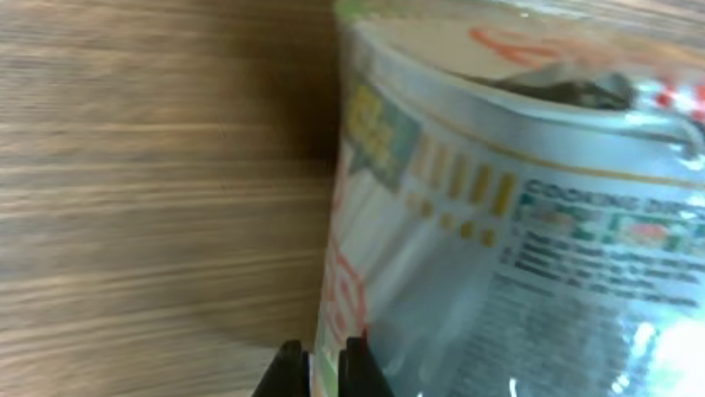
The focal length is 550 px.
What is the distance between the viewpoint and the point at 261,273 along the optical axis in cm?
14.1

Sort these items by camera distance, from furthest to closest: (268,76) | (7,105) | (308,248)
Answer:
1. (308,248)
2. (268,76)
3. (7,105)

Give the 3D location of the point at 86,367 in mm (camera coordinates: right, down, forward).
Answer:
(-64, 41, 129)

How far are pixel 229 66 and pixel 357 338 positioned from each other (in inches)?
2.49

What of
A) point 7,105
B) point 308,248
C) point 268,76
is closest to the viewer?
point 7,105

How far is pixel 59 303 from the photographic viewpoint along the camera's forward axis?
0.12 meters

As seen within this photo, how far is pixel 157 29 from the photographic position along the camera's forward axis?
0.348ft

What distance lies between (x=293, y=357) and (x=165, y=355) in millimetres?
68

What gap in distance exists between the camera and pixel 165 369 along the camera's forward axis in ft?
0.46

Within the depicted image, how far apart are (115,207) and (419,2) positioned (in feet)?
0.27

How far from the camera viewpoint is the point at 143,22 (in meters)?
0.10

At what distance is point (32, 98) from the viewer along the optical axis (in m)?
0.10

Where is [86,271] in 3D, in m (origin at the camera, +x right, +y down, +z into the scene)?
(-0.059, 0.016, 0.120)

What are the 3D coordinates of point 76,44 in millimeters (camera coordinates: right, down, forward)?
(-53, -29, 100)

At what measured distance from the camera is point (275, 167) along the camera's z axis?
0.429ft

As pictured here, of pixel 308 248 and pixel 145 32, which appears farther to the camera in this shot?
pixel 308 248

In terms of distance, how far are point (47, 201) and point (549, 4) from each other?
0.13m

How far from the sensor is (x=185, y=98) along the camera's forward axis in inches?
4.49

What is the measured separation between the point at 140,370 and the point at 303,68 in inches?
3.37

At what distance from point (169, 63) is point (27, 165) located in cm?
3.5

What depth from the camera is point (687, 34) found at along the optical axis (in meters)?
0.18

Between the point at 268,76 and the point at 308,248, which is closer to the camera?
the point at 268,76

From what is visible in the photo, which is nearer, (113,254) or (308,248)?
(113,254)
